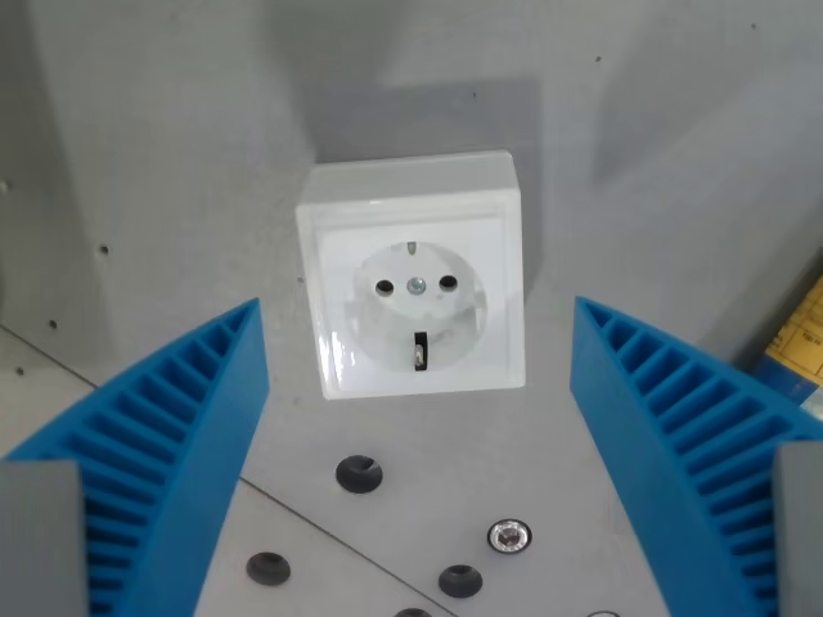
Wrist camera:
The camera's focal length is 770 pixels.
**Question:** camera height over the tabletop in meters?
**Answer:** 0.247 m

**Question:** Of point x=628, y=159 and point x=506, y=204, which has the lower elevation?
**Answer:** point x=628, y=159

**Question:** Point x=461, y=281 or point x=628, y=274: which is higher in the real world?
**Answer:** point x=461, y=281

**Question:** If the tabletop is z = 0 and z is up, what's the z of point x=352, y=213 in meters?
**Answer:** 0.047 m

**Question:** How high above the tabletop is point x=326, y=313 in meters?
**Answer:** 0.047 m

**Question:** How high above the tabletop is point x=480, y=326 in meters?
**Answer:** 0.048 m

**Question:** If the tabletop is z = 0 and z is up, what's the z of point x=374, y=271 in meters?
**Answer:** 0.044 m

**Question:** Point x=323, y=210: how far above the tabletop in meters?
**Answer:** 0.047 m

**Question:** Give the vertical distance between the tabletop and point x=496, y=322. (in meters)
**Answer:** 0.049 m

